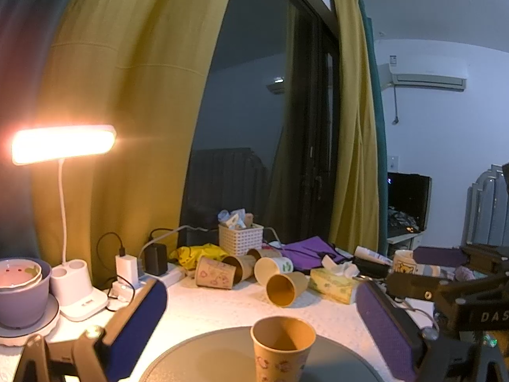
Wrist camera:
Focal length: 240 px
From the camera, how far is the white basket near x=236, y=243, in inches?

approximately 24.6 inches

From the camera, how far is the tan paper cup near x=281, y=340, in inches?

approximately 10.8 inches

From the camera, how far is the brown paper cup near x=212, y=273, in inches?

approximately 20.1 inches

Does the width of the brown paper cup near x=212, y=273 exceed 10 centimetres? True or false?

false

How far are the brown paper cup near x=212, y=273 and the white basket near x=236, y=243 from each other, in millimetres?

approximately 135 millimetres

